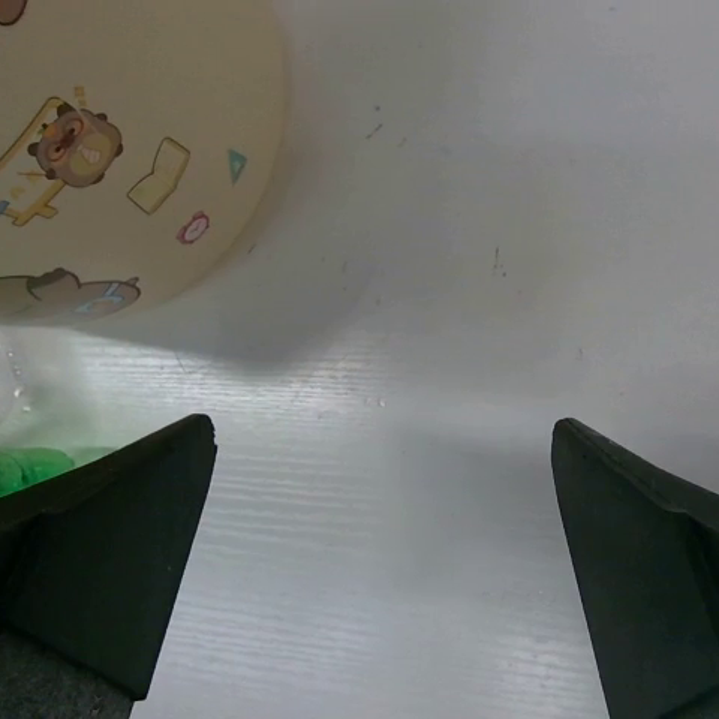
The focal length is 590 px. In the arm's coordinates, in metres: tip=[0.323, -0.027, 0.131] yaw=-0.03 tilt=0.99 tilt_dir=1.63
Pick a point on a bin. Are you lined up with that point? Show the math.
Bin: at (92, 150)
Going straight down, the gripper lands at: (427, 426)
Gap right in the image ~ -0.079 m
Gap up in the image ~ 0.076 m
Image right, in the arm's axes = (cos(yaw), sin(yaw)) = (cos(-0.03), sin(-0.03)) = (1.000, -0.030)
Image up, in the arm's axes = (-sin(yaw), cos(yaw)) = (0.030, 1.000)
Move = gap right * image right + gap up * image up = -0.079 * (1.000, -0.030) + 0.076 * (0.030, 1.000) = (-0.077, 0.078) m
Goal = tip + move = (0.323, -0.027) + (-0.077, 0.078) = (0.246, 0.051) m
Distance to move = sqrt((-0.077)**2 + 0.078**2) = 0.110 m
Lined up (within 0.02 m)? 0.110 >= 0.02, so no
